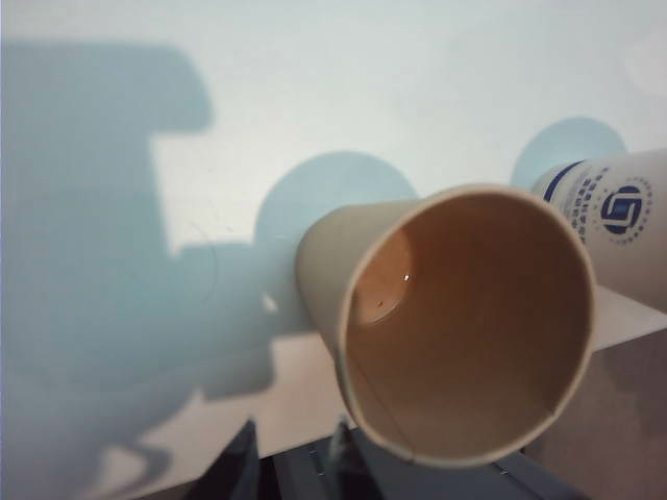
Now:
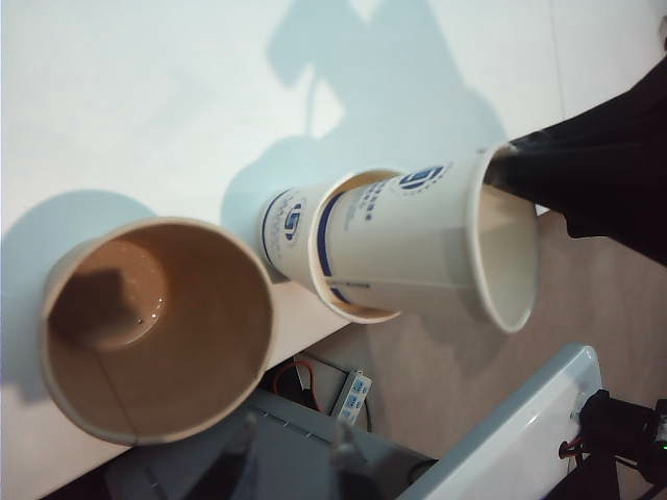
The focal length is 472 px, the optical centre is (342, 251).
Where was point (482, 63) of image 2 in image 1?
out of view
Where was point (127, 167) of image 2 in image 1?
[397, 129]
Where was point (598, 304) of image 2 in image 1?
out of view
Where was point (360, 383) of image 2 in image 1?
hidden
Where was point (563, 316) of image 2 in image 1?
out of view
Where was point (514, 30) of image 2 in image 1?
out of view
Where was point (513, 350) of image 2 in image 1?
out of view
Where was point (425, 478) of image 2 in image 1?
out of view
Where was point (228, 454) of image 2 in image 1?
on the gripper
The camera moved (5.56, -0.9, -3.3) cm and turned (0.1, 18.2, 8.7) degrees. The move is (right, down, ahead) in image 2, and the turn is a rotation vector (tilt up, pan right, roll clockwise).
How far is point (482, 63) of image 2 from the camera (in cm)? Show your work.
Match in image 1: out of view, so can't triangulate
Depth by eye ≈ 39.4 cm
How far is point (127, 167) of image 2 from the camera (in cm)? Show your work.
Match in image 1: (397, 129)
Lens distortion: small
Without the rotation = (397, 129) rotated by (-0.1, -18.2, -8.7) degrees = (226, 132)
Parallax in x = 226 − 127 = 99 px
Pixels from centre = 226 − 342 = -116 px
Depth = (focal length × move right − pixels from centre × move ahead) ÷ parallax = (472 × 5.56 − (-116) × (-3.3)) ÷ 99 = (2624.32 − 382.8) ÷ 99 = 2241.52 ÷ 99 = 22.6 cm
